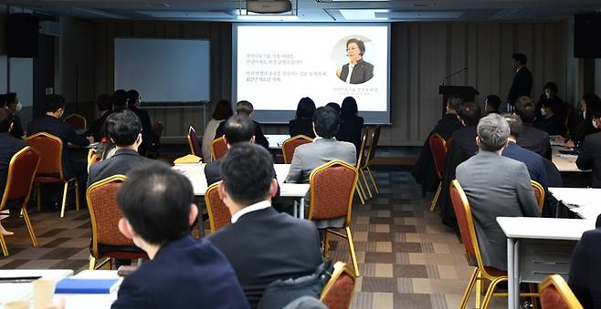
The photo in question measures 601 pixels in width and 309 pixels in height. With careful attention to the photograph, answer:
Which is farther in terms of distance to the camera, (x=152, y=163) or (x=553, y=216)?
(x=553, y=216)

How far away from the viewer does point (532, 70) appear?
15.0m

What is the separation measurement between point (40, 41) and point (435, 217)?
7.63 meters

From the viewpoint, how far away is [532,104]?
7.04 m

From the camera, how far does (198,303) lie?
199 centimetres

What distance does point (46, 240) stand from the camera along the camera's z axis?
7398 millimetres

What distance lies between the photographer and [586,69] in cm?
1331

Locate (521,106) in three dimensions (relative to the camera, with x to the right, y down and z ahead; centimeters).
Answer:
(186, -41, 685)

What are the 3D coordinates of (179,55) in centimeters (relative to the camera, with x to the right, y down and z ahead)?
(-219, -180, 1476)

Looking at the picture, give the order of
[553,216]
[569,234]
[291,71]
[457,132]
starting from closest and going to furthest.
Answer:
[569,234], [553,216], [457,132], [291,71]

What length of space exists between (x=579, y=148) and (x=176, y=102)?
28.0ft

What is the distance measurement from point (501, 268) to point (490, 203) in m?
0.37

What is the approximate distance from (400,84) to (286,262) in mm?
12871

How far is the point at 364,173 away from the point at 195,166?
21.4 ft

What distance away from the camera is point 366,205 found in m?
9.65

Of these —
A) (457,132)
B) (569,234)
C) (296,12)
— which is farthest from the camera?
(296,12)

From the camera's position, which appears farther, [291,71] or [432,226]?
[291,71]

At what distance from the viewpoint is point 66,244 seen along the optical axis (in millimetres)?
7211

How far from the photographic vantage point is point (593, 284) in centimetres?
279

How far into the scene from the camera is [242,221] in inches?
103

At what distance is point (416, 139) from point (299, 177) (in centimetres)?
962

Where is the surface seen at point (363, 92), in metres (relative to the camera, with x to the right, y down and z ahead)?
(1.11, -1.10, 14.46)

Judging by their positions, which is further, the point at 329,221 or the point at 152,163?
the point at 329,221
